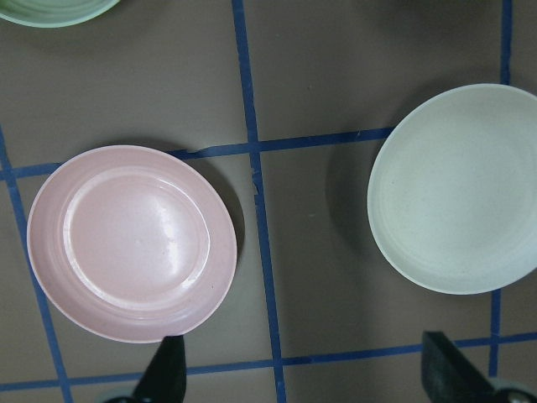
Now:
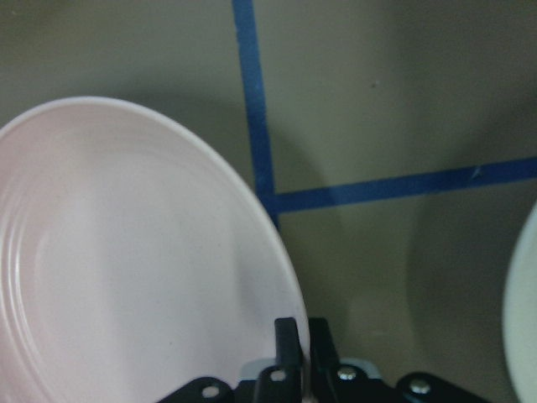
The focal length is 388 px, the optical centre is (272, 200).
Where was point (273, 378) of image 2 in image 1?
on the gripper
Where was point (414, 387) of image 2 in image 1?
on the gripper
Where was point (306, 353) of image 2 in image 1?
on the gripper
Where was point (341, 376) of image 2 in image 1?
on the gripper
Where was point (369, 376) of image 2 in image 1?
on the gripper
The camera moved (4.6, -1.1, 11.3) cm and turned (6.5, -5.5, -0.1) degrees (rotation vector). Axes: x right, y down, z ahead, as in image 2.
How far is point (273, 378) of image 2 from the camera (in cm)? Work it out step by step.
Same point in image 1: it moves with the camera, so can't triangulate
Depth by eye ≈ 11.2 cm
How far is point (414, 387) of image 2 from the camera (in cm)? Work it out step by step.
Same point in image 1: it moves with the camera, so can't triangulate
Depth by eye ≈ 10.4 cm
